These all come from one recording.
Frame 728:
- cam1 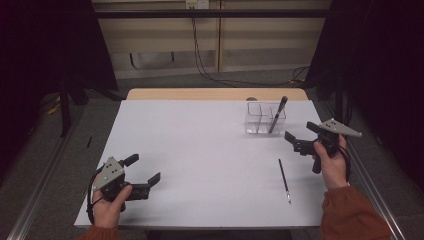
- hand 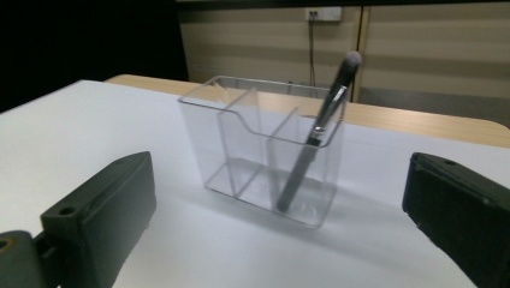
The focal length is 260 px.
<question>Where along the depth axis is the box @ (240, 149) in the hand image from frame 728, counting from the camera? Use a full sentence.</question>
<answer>The distance between the lens and the box @ (240, 149) in the hand image from frame 728 is 0.210 m.</answer>
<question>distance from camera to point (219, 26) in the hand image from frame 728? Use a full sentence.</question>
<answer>Point (219, 26) in the hand image from frame 728 has a depth from the camera of 1.524 m.</answer>
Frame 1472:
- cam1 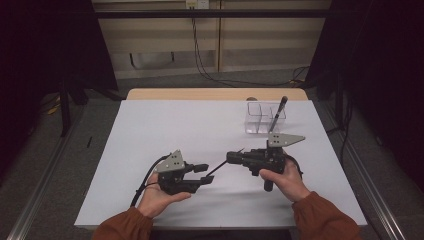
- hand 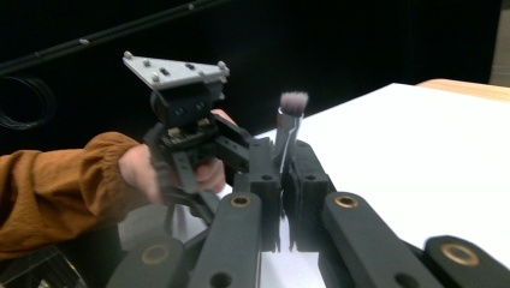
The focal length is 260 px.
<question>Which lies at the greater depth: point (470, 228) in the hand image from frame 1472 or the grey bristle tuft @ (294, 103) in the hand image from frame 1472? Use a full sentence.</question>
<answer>In terms of distance to the camera, between point (470, 228) in the hand image from frame 1472 and the grey bristle tuft @ (294, 103) in the hand image from frame 1472 the larger belongs to point (470, 228) in the hand image from frame 1472.</answer>
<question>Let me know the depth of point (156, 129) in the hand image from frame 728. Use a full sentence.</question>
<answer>The z-distance from the camera to point (156, 129) in the hand image from frame 728 is 0.386 m.</answer>
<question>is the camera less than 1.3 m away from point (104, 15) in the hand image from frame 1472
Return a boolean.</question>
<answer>True</answer>
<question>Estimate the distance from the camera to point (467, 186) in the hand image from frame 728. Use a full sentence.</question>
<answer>Relative to the camera, point (467, 186) in the hand image from frame 728 sits at a depth of 0.066 m.</answer>
